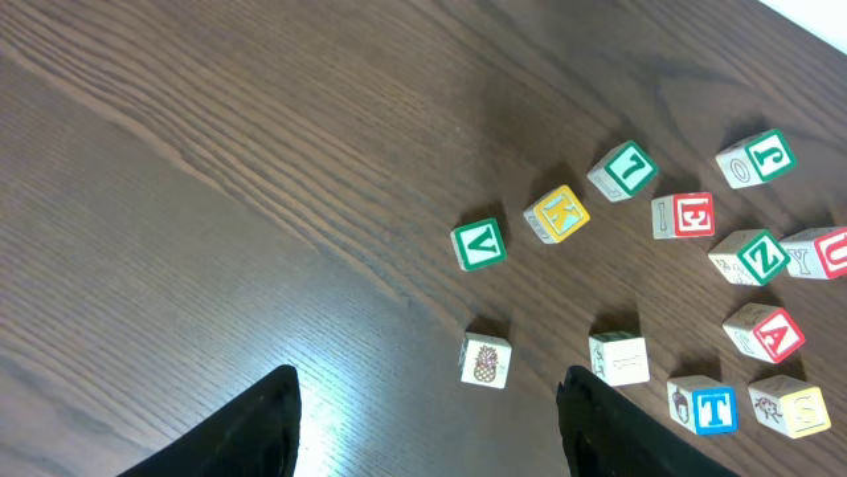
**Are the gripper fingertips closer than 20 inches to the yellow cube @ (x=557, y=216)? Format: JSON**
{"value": true}

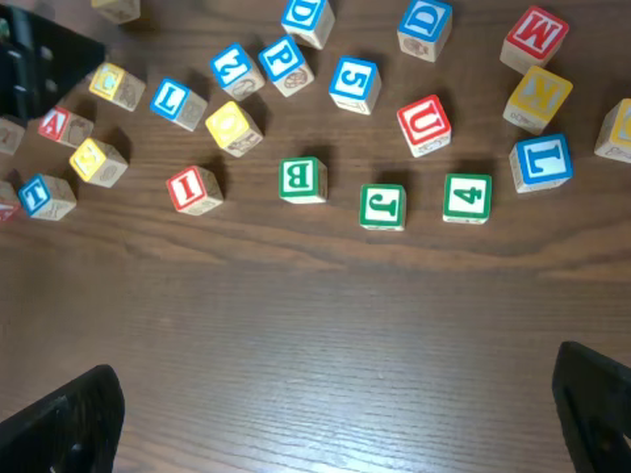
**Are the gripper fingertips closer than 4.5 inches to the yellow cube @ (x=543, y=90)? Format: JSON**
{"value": false}

